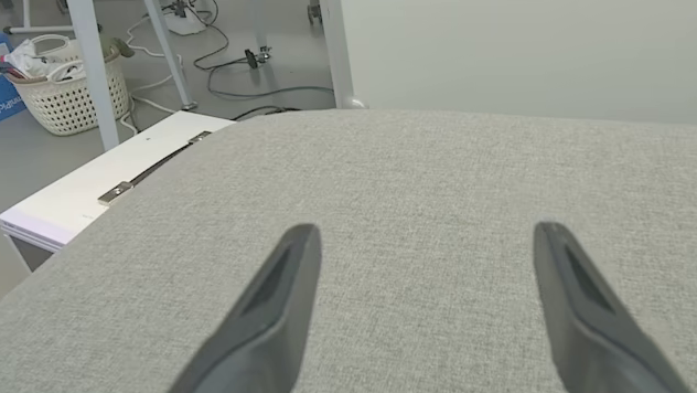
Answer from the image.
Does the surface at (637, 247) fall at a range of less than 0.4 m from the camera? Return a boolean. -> True
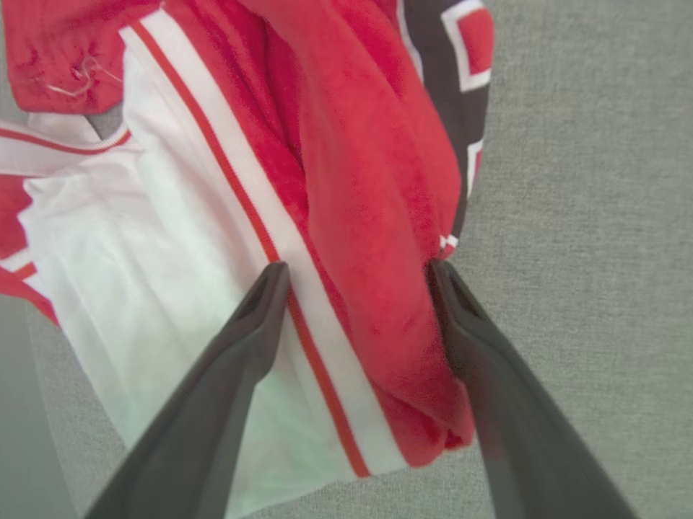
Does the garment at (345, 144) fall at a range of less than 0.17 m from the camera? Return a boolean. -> True
